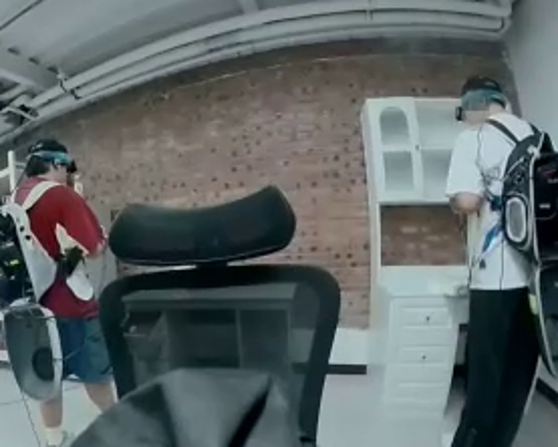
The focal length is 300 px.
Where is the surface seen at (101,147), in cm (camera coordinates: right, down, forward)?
(-150.6, -74.4, 244.7)

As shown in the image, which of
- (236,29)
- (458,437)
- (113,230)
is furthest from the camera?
(236,29)

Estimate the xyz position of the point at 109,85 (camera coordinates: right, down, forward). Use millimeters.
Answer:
(-1273, -1188, 2218)

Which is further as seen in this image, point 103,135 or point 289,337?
point 103,135

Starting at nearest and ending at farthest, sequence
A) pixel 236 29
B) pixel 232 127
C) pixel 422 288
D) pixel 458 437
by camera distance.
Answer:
pixel 458 437 → pixel 422 288 → pixel 236 29 → pixel 232 127

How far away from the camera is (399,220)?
217.0 cm

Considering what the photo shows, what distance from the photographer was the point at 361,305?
7.321 feet

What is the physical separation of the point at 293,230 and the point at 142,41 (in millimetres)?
2628

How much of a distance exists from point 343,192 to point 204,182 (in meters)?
1.017

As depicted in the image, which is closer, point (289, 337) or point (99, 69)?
point (289, 337)

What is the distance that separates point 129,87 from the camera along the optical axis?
7.952ft

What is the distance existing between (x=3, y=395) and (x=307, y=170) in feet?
9.658

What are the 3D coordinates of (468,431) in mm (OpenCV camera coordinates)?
(929, 860, 1143)

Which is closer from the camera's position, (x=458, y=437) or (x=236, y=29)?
(x=458, y=437)

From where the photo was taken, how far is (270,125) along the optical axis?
2.312 m

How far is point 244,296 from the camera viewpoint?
62.1cm

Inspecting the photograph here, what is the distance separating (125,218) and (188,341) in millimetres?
291

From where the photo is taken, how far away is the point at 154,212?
59.4 centimetres

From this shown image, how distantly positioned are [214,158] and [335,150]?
87.4cm

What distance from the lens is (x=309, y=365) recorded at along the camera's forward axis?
1.910ft

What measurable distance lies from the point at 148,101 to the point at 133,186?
2.373 feet

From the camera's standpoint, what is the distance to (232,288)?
2.049 feet

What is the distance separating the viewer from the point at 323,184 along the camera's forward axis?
7.419 ft
